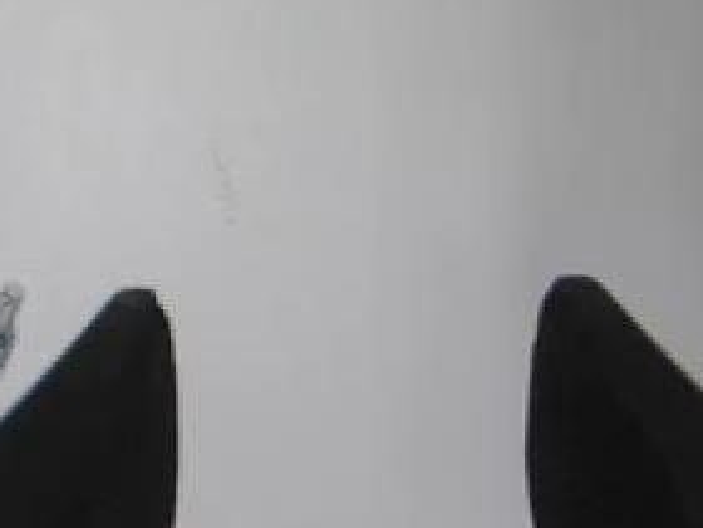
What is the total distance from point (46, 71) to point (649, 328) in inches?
6.40

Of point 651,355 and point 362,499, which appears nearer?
point 651,355

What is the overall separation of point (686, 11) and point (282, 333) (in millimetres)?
127

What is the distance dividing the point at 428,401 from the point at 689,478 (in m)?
0.238

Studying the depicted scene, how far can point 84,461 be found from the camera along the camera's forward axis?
0.298 feet

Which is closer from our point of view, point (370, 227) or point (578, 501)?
point (578, 501)

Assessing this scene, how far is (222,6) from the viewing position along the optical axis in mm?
288

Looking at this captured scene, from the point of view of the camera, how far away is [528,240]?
0.307 meters

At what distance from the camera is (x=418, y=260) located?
0.309 meters

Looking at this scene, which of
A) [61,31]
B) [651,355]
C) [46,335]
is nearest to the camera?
[651,355]

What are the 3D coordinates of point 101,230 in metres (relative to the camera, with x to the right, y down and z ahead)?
(-0.062, -0.009, 0.308)

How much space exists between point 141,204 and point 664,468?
23.2 cm

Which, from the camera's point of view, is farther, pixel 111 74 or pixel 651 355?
pixel 111 74

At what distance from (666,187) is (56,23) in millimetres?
153

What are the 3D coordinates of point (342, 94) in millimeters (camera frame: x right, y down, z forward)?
(-2, -41, 295)

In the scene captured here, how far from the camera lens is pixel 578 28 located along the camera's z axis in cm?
28.9

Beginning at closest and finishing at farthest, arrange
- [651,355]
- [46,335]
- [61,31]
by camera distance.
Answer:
[651,355] → [61,31] → [46,335]

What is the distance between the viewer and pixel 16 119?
299mm

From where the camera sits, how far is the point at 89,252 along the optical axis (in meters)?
0.310

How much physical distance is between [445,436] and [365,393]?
0.079 feet

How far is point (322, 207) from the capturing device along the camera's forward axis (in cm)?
30.5

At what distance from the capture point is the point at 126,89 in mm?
295

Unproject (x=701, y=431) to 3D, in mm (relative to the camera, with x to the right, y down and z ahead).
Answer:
(26, 12, 92)
